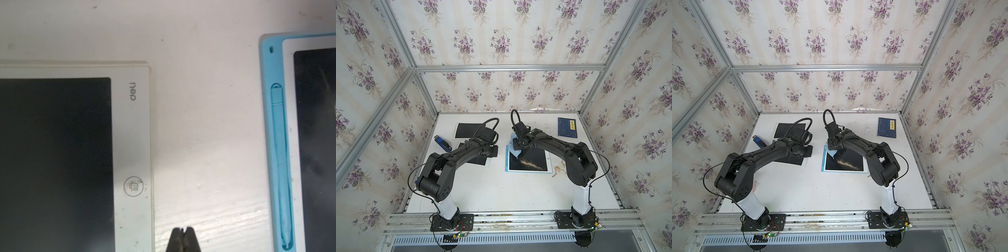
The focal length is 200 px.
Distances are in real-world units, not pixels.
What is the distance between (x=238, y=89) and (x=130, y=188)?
10.3cm

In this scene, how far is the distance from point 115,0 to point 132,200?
5.02 inches

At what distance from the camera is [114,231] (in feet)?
0.476

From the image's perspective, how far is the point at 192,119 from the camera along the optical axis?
0.144m

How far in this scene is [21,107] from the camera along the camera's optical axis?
135 millimetres

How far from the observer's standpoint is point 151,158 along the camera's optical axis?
0.144m

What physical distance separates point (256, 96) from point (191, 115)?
52 millimetres

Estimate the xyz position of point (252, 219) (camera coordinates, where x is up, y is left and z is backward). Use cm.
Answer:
(-6.9, -6.6, -15.2)

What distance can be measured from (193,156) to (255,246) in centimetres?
8.6

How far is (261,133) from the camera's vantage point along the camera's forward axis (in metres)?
0.148

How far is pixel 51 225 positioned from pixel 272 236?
163 millimetres

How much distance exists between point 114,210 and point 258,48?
15.1cm

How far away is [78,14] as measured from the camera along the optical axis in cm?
13.4

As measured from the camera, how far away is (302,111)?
0.489 feet

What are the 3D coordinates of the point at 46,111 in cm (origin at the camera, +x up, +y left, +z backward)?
(0.9, 7.8, -13.6)

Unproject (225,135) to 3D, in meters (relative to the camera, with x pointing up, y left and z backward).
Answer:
(-0.007, -0.043, -0.146)

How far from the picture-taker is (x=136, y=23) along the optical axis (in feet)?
0.447

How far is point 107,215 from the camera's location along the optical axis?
0.472ft
